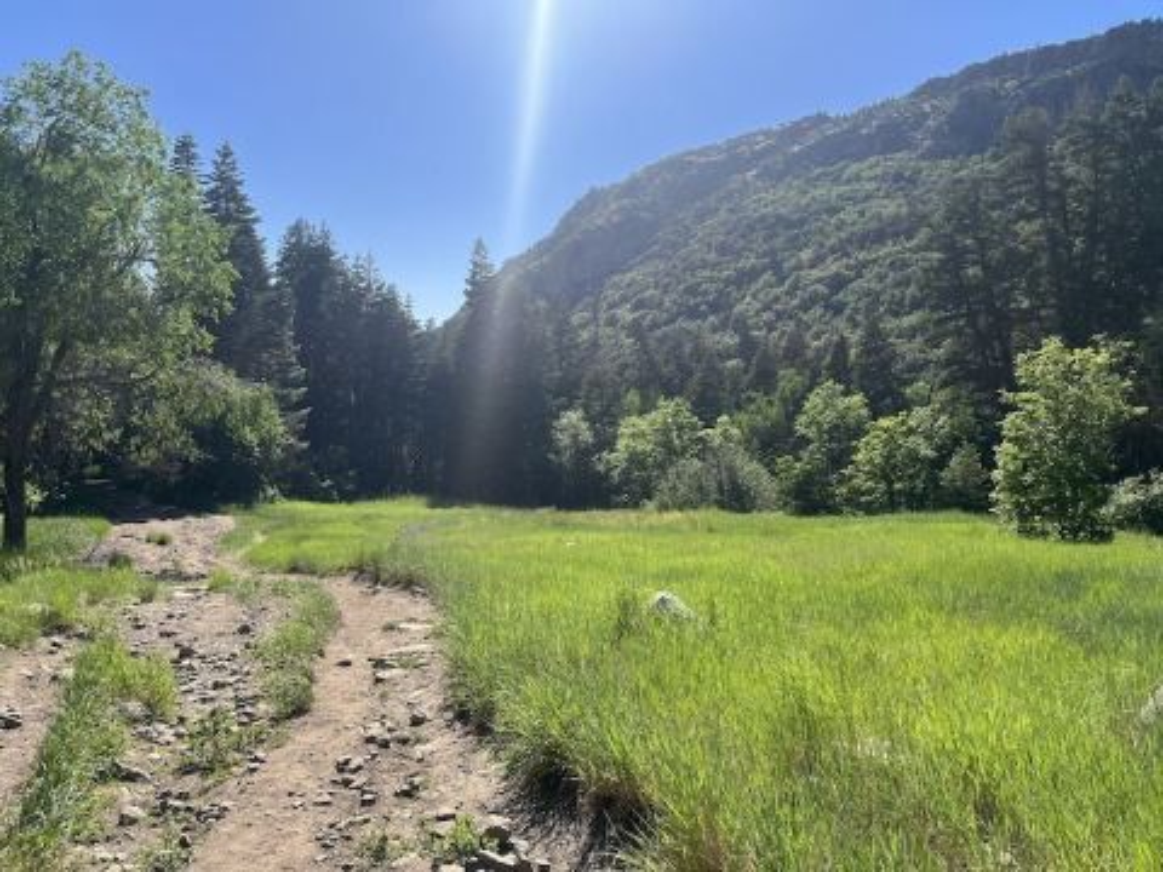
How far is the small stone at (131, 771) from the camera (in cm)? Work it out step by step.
Opposite edges: (111, 767), (149, 781)
Real span ≈ 35.1 cm
Span in the image = √((149 − 111)² + (781 − 767)²) = 40 px
Focal length ≈ 860 px
Distance from the camera = focal length × real span ÷ span in the image = 860 × 35.1 ÷ 40 = 754.6 cm
